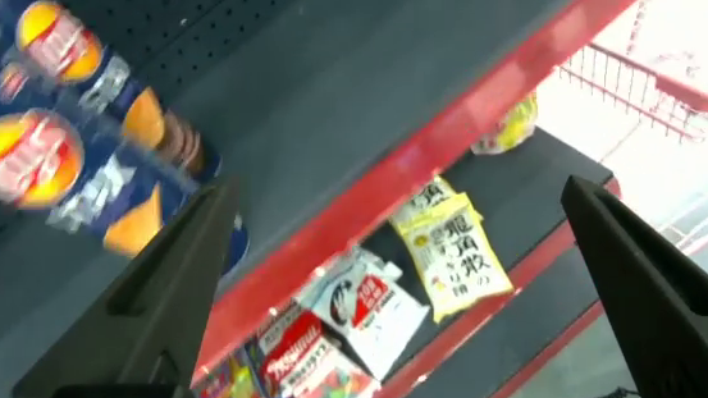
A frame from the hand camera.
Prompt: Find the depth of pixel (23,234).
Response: Maybe 51.8 cm.

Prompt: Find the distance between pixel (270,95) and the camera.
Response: Close to 44.5 cm.

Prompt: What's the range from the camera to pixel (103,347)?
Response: Somewhere near 7.4 cm.

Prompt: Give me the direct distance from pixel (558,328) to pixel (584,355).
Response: roughly 14.2 cm

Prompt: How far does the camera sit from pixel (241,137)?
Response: Pixel (241,137) sits about 42.6 cm away.

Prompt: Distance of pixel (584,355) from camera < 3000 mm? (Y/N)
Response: Y.

